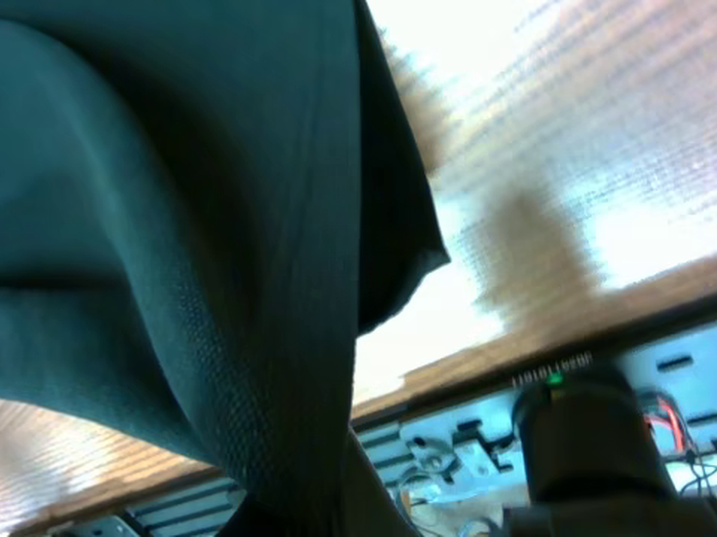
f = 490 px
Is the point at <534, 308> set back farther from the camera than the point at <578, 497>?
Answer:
yes
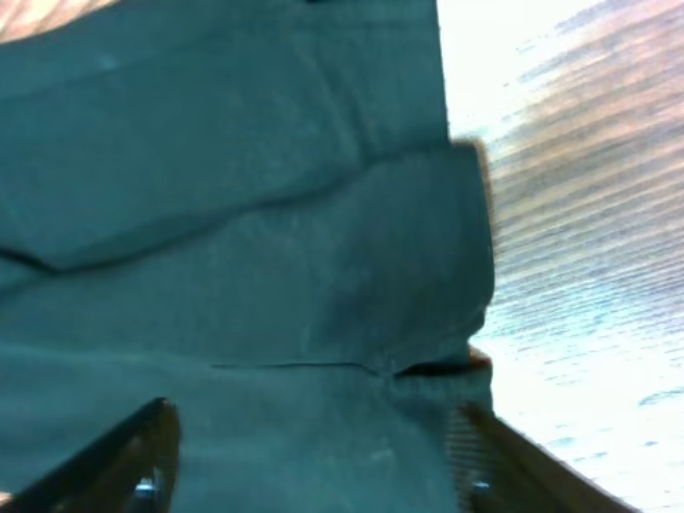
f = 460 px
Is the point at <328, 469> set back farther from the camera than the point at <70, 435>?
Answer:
no
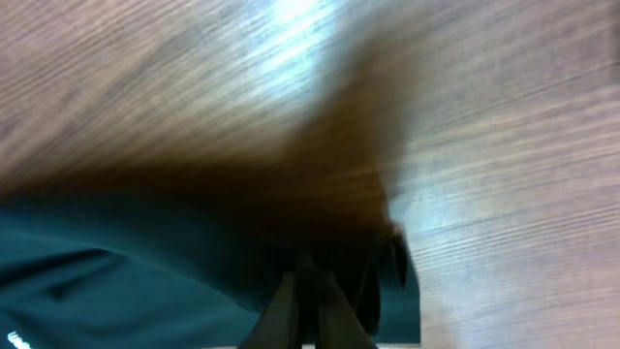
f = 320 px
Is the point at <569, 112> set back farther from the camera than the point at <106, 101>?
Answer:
no
